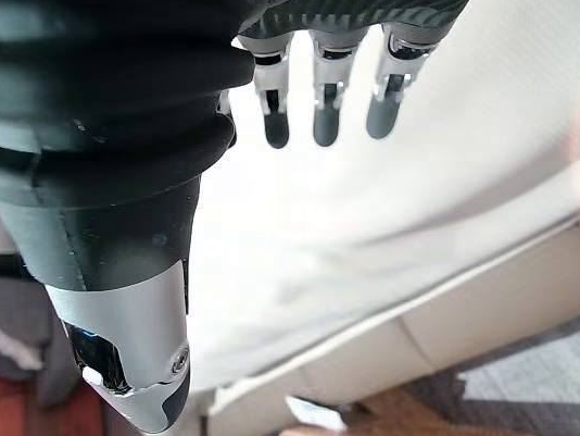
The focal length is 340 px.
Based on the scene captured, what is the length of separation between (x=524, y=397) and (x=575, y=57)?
53.7cm

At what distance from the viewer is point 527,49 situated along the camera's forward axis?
0.23 meters

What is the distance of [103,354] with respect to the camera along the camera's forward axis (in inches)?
2.74

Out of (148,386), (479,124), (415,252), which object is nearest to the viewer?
(148,386)

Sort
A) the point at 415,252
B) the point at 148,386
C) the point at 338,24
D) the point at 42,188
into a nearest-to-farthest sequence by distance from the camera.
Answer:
the point at 42,188
the point at 148,386
the point at 338,24
the point at 415,252

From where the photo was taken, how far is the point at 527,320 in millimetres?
370

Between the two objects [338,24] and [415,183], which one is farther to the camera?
[415,183]

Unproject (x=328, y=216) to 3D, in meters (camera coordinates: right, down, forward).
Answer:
(0.039, -0.001, 0.332)

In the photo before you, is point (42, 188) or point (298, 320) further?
point (298, 320)

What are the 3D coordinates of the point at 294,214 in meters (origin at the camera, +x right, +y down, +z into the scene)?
(0.006, -0.004, 0.348)

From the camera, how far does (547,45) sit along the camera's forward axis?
0.746ft

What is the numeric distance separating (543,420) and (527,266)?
1.118 ft

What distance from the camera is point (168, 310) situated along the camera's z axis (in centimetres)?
7.3

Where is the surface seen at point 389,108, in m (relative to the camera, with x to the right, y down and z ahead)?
(0.049, -0.054, 0.171)

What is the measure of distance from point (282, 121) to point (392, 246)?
220 millimetres

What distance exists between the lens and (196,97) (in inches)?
2.24

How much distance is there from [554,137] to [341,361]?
0.40 m

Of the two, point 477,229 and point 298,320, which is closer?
point 477,229

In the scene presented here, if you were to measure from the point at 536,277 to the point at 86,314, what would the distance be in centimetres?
41.5

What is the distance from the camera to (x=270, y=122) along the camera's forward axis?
16.2cm

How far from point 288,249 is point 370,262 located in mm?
88

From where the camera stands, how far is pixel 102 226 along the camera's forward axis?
0.178ft

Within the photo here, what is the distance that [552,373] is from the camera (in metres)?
0.52
